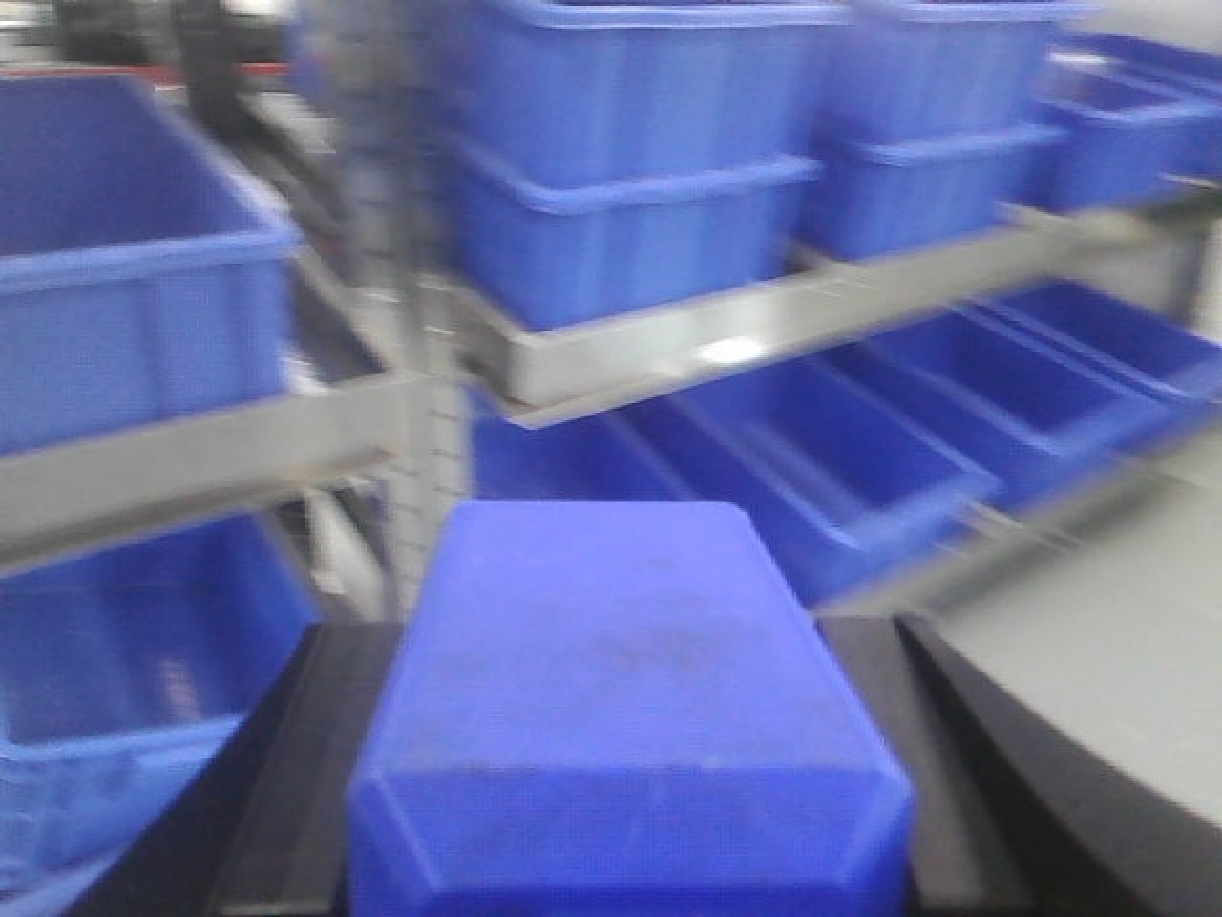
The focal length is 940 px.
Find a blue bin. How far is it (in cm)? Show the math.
Location: (621, 726)
Edges: (379, 709), (862, 709)
Apparent size = 862 - 379 = 483 px
Actual size ≈ 4.3 cm
Distance = focal length · actual size / apparent size = 940 · 4.3 / 483 = 8.4 cm
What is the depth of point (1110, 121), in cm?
125.5
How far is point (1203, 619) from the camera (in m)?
1.643
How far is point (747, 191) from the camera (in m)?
1.045
